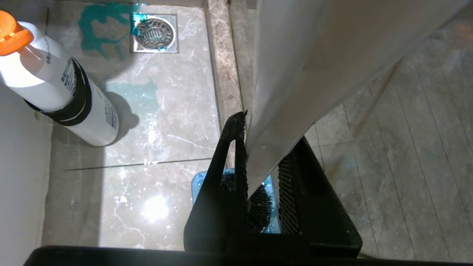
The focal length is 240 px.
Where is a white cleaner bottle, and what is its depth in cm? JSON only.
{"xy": [55, 85], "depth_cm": 24.6}
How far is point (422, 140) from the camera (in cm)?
57.2
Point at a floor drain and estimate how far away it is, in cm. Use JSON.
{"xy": [154, 33], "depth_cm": 52.4}
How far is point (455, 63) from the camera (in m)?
0.681
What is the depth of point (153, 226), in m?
0.418
